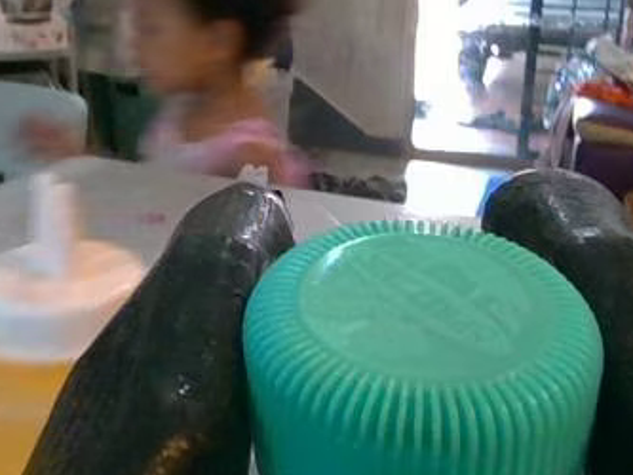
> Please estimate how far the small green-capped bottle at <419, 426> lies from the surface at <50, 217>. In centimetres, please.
~13 cm
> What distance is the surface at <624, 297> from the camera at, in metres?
~0.07 m
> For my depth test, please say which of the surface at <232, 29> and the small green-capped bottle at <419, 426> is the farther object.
the surface at <232, 29>
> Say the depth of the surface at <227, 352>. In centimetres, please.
~7 cm
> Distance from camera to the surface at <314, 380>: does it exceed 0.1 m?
no
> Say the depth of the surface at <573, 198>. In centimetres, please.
~8 cm
